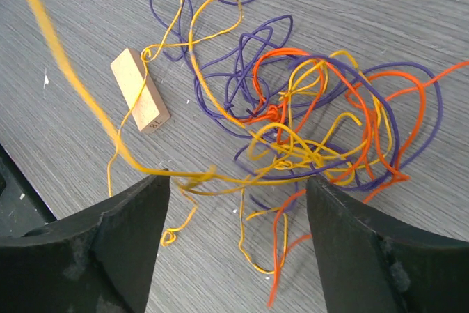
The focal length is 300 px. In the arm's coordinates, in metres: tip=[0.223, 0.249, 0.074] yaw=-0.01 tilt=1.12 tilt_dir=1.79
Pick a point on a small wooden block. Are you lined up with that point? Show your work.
Small wooden block: pixel (151, 114)
Where the gripper would land if lowered vertically: (277, 186)
Gap right in the image ≈ -0.099 m
Gap up in the image ≈ 0.058 m
Image right, in the arm's axes = (cos(yaw), sin(yaw)) = (cos(-0.01), sin(-0.01)) = (1.000, -0.010)
Image up, in the arm's axes = (-sin(yaw), cos(yaw)) = (0.010, 1.000)
Move = gap right × image right + gap up × image up = -0.099 × (1.000, -0.010) + 0.058 × (0.010, 1.000) = (-0.098, 0.059) m
New position = tip + move = (0.223, 0.249) + (-0.098, 0.059) = (0.125, 0.308) m
Length of the move = √((-0.098)² + 0.059²) = 0.114 m
Lined up (within 0.02 m)? 0.114 ≥ 0.02, so no
